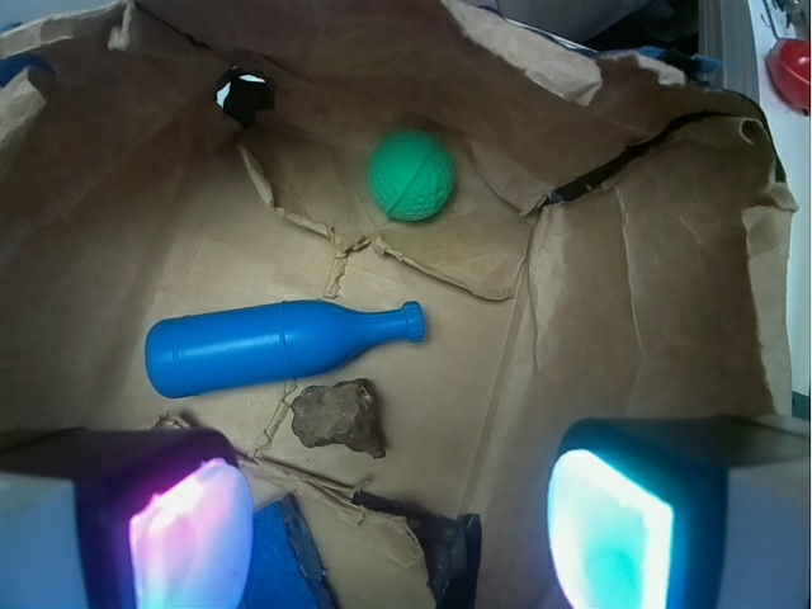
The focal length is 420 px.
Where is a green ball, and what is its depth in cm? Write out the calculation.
Location: (410, 176)
Edge pixels: (411, 131), (411, 220)
Size in the image = 220 - 131 = 89 px
True size ≈ 3.8 cm
Distance = focal length · true size / size in the image = 420 · 3.8 / 89 = 17.9 cm
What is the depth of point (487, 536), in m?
0.177
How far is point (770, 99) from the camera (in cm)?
23.8
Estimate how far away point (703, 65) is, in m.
0.093
